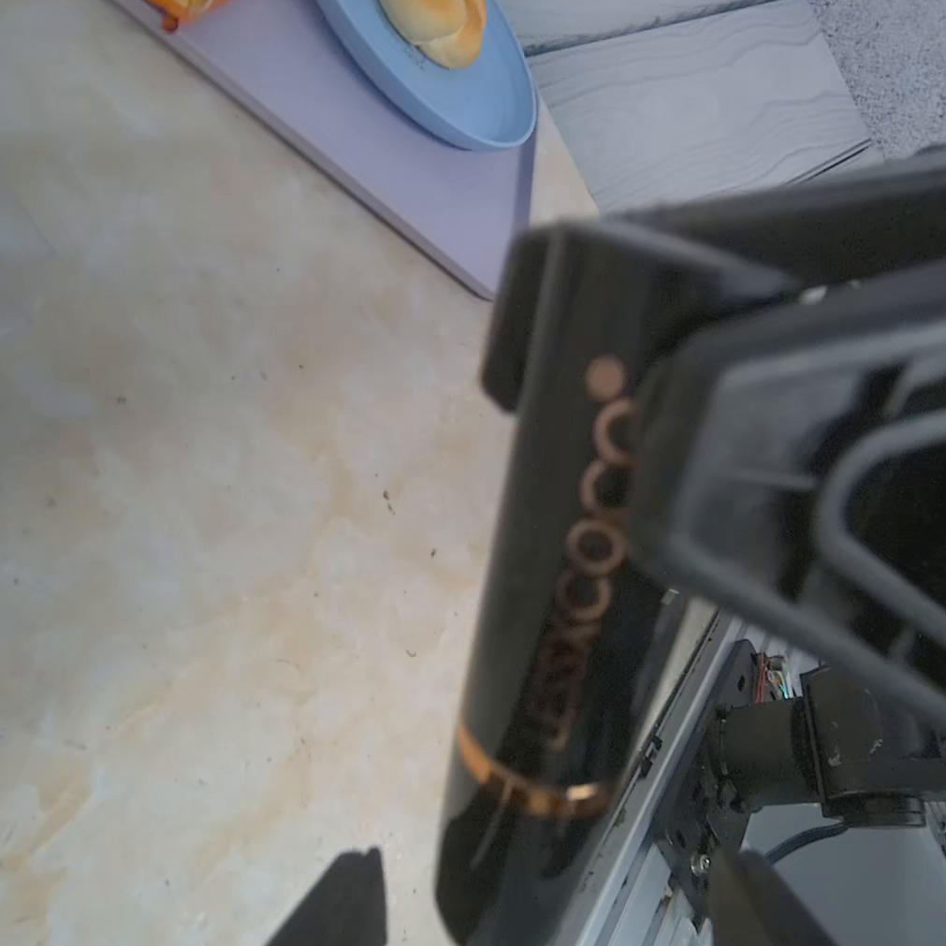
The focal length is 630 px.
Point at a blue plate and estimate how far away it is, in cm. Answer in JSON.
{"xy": [474, 123], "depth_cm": 44.1}
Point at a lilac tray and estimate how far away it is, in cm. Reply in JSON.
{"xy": [262, 46], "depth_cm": 32.7}
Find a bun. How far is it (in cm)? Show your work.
Pixel: (425, 3)
Endpoints: (382, 5), (467, 14)
Size in pixels = sqrt((467 - 382)**2 + (14 - 5)**2) = 85 px
True size ~ 5.5 cm
Distance from the camera = focal length * true size / size in pixels = 630 * 5.5 / 85 = 40.8 cm
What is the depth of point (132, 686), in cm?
20.8
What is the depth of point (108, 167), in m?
0.255
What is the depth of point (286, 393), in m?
0.283
